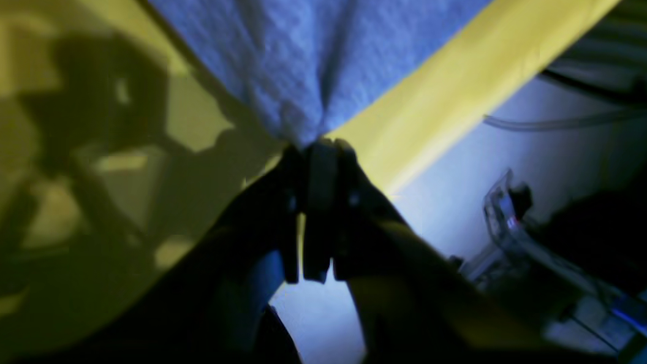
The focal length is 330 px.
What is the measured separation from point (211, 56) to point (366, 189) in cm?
6.6

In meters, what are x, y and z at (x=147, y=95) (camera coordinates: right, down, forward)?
(-0.059, -0.029, 0.110)

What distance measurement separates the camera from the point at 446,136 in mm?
188

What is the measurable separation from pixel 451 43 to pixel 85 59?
153 mm

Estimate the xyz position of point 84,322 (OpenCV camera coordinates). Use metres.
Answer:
(-0.103, 0.061, 0.138)

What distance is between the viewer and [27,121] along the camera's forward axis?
9.9cm

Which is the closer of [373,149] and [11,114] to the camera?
[11,114]

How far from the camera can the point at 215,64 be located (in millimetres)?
109

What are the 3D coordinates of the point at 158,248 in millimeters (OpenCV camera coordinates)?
(-69, 28, 136)

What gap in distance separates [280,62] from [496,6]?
0.126m

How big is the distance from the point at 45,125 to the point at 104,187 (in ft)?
0.088

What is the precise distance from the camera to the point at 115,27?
0.098 m

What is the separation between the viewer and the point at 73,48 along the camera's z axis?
96 mm

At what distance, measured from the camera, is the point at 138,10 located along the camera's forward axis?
99 mm

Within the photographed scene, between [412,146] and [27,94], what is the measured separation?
159 mm

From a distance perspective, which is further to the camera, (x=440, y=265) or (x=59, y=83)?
(x=59, y=83)

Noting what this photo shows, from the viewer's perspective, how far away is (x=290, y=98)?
0.112 meters

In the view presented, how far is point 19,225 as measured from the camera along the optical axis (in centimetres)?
11.2

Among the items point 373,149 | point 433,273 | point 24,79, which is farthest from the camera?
point 373,149

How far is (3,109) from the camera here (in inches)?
3.77

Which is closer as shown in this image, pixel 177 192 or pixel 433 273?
pixel 433 273

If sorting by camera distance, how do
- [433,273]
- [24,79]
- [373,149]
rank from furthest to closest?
[373,149], [24,79], [433,273]
